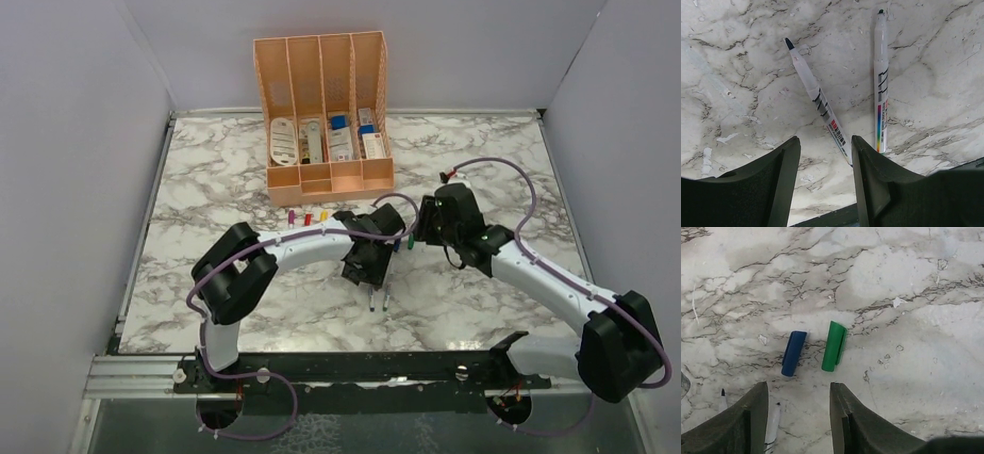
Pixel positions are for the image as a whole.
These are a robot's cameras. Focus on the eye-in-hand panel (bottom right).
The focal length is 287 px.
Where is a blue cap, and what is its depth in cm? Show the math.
Position in the image: (794, 353)
Edges: (785, 376), (799, 331)
Apparent span = √((799 − 785)² + (376 − 331)²) = 47 px
Real span ≈ 4.1 cm
Distance = focal length × real span ÷ apparent span = 287 × 4.1 ÷ 47 = 25.0 cm
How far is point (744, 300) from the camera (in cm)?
26.7
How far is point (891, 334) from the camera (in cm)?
23.2
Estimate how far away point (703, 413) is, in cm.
28.7
